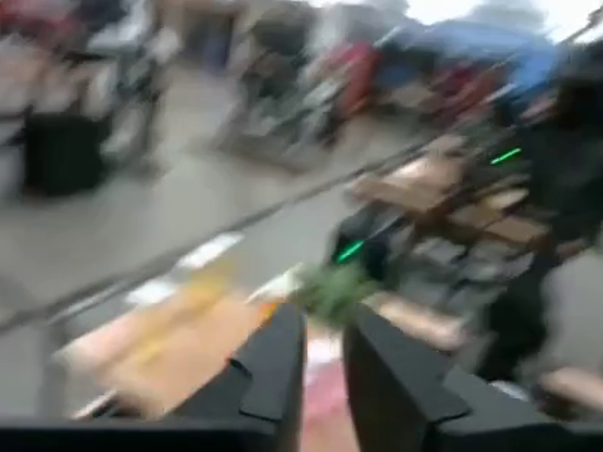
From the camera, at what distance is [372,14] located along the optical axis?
447.8 centimetres

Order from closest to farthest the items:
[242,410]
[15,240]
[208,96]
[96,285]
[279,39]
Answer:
[242,410] < [96,285] < [15,240] < [279,39] < [208,96]

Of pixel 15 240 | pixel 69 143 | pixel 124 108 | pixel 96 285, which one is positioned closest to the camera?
pixel 96 285

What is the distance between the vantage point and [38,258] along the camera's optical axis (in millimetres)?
2450

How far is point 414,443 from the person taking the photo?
2.53 inches

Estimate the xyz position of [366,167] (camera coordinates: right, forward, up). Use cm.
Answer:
(65.0, 495.2, 58.8)

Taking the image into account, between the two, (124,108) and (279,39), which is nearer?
(124,108)

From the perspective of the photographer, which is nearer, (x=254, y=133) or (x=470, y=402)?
(x=470, y=402)

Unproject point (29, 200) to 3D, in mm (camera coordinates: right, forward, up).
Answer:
(-1784, 3095, 166)

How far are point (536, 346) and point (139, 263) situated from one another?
232.2 centimetres

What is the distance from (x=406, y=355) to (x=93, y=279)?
2.539 metres

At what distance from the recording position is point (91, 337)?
40.9 cm

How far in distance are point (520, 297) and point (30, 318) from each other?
198.7cm

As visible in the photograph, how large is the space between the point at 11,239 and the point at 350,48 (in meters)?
3.354

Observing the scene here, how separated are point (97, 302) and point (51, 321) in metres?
0.237

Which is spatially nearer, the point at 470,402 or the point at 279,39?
the point at 470,402

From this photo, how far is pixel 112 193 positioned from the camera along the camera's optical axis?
3.517m

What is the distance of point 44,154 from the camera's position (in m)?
2.906

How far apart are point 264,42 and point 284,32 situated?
211 mm

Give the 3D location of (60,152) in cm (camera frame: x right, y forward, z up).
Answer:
(-153.1, 302.0, 46.4)

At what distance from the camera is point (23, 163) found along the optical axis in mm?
2964

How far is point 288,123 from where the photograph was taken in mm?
4838

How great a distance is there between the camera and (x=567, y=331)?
2681 mm
